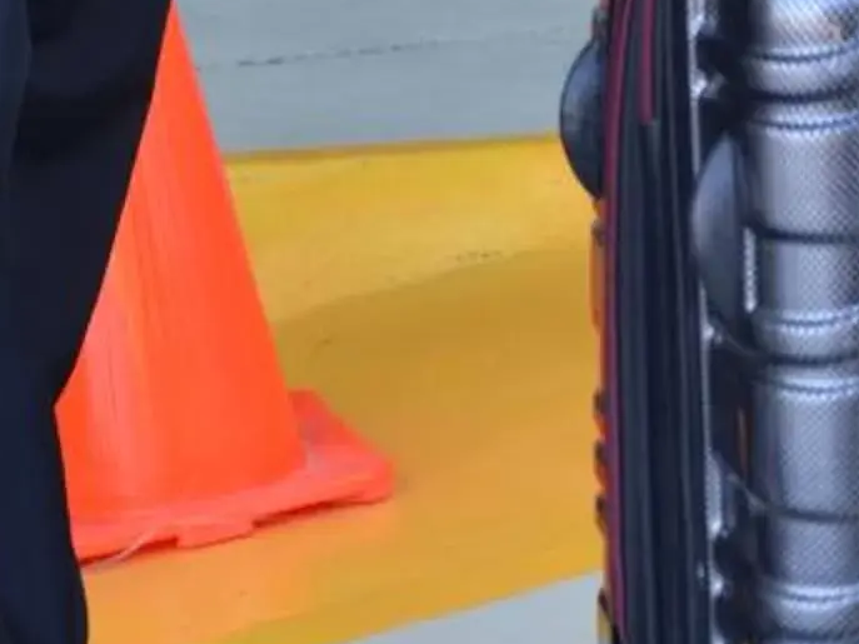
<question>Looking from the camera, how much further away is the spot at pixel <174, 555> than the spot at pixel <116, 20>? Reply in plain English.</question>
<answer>My estimate is 0.81 m.</answer>
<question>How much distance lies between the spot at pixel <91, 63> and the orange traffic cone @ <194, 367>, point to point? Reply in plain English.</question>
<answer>Around 0.92 m, point to point.</answer>
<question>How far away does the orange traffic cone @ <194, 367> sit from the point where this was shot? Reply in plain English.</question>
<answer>Around 3.44 m.</answer>
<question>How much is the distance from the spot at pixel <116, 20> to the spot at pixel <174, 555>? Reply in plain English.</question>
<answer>It's about 0.90 m.</answer>
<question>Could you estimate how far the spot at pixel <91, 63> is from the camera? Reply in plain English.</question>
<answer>Roughly 2.55 m from the viewpoint.</answer>
